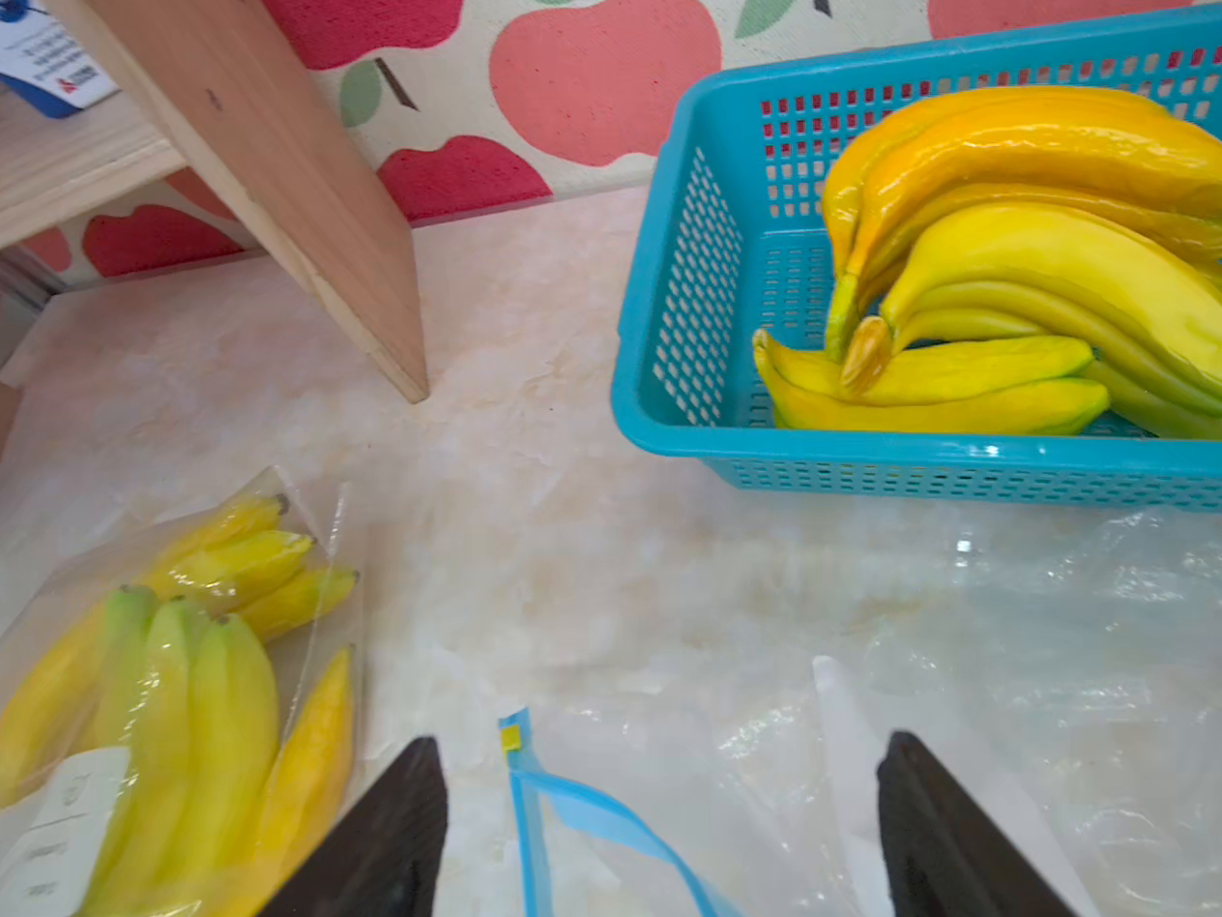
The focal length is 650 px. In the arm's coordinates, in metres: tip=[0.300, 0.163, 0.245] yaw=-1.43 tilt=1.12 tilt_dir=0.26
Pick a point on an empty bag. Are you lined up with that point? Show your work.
Empty bag: pixel (1129, 698)
Spot straight below the gripper: (786, 873)
Error right in the picture ≈ 0.156 m
Error up in the picture ≈ 0.058 m
Picture right, in the arm's axes = (cos(yaw), sin(yaw)) = (cos(-1.43), sin(-1.43)) = (0.140, -0.990)
Picture up, in the arm's axes = (-sin(yaw), cos(yaw)) = (0.990, 0.140)
Move = error right * picture right + error up * picture up = 0.156 * (0.140, -0.990) + 0.058 * (0.990, 0.140) = (0.079, -0.146) m
Target = tip + move = (0.300, 0.163) + (0.079, -0.146) = (0.379, 0.017) m
Distance to move = sqrt(0.079^2 + (-0.146)^2) = 0.166 m
Lined up (within 0.02 m)? 0.166 >= 0.02, so no
